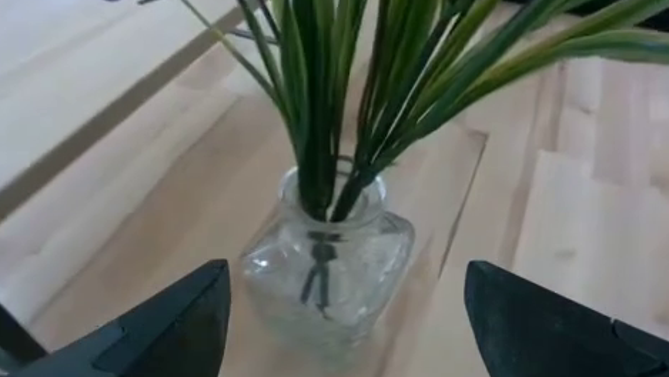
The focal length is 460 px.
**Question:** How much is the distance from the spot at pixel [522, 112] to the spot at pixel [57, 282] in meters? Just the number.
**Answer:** 0.416

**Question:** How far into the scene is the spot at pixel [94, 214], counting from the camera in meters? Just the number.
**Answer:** 0.341

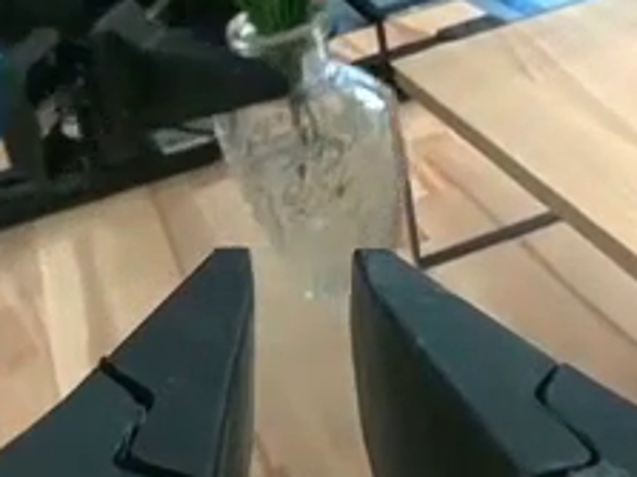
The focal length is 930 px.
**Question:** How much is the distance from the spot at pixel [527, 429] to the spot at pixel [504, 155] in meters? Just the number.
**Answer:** 0.384

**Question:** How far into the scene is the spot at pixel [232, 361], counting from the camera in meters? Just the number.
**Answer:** 0.079

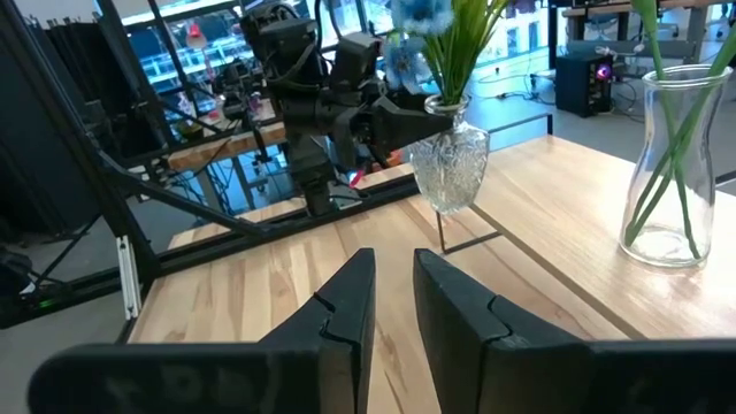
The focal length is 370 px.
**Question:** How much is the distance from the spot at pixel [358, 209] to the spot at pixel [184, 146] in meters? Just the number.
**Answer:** 1.271

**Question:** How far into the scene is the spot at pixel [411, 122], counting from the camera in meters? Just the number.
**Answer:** 0.373

